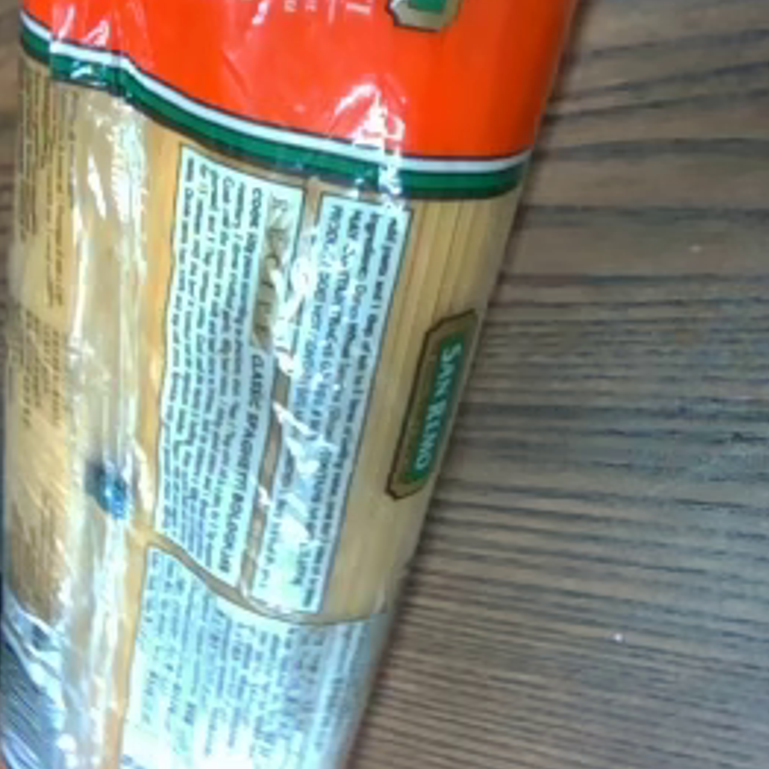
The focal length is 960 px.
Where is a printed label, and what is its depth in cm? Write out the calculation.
Pixel: (248, 679)
Edges: (136, 661), (363, 692)
Size in the image = sqrt((363 - 136)^2 + (692 - 661)^2) = 229 px
True size: about 4.1 cm
Distance = focal length * true size / size in the image = 960 * 4.1 / 229 = 17.2 cm
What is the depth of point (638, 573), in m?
0.155
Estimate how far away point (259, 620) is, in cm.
15.2
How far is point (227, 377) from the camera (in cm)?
13.3
